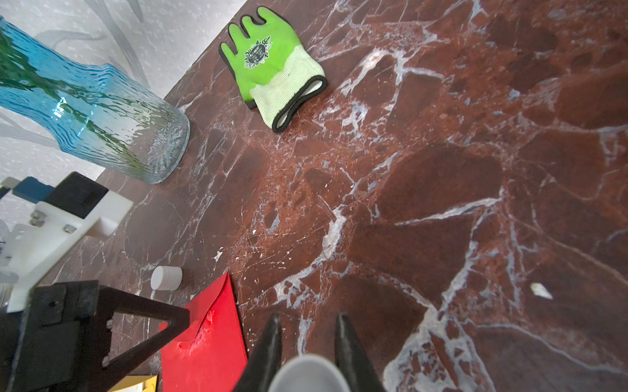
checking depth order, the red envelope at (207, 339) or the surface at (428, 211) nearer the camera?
The surface at (428, 211).
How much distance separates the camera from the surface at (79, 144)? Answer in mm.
271 mm.
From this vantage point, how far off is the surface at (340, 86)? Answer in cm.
21.8 cm.
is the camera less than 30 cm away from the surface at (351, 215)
Yes.
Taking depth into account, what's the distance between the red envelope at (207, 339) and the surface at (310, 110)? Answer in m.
0.228 m.
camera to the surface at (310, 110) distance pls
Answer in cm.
23.0 cm.
